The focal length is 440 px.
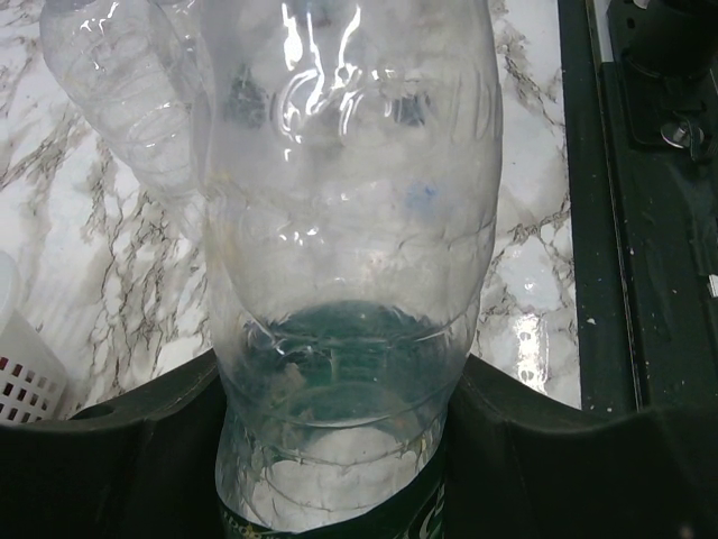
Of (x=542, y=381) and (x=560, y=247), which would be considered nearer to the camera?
(x=542, y=381)

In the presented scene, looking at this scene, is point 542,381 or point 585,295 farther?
point 585,295

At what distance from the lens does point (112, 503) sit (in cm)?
6.1

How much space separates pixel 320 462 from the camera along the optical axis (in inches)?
2.53

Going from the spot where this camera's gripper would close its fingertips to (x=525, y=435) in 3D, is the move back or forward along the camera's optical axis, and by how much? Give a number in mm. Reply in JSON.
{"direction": "back", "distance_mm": 94}

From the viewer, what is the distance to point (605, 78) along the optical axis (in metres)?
0.39

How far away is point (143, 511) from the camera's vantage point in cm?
6.9

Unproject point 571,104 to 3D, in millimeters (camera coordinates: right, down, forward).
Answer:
(184, -149, 383)

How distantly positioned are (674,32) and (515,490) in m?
0.42

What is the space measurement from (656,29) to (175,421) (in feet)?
1.46

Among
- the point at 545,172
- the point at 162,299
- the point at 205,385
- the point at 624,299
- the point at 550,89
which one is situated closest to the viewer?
the point at 205,385

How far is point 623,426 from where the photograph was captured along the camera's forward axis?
0.132 feet

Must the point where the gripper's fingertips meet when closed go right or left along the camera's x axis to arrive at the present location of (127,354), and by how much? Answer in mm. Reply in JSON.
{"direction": "left", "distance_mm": 157}

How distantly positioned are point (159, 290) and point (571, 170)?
0.33 metres

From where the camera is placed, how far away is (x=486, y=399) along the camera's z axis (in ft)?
0.27

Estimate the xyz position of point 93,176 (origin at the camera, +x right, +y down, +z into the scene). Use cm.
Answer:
(-24.2, -8.8, 39.2)

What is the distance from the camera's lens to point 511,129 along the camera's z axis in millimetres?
371

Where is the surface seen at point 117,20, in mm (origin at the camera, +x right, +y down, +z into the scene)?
(-116, -120, 206)

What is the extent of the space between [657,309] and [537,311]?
0.08 metres

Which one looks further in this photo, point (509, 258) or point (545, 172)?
point (545, 172)

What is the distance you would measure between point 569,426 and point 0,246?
44.9 cm

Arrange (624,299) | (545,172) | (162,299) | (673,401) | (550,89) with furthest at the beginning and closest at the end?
1. (550,89)
2. (545,172)
3. (162,299)
4. (624,299)
5. (673,401)

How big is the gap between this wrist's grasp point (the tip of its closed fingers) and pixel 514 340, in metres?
0.17

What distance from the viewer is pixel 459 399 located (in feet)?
0.30

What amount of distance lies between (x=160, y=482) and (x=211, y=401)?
0.02m

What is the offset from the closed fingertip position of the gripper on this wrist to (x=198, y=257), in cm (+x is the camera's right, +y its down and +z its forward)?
(-12.0, -3.2, 18.8)

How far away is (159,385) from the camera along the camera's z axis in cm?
9.1
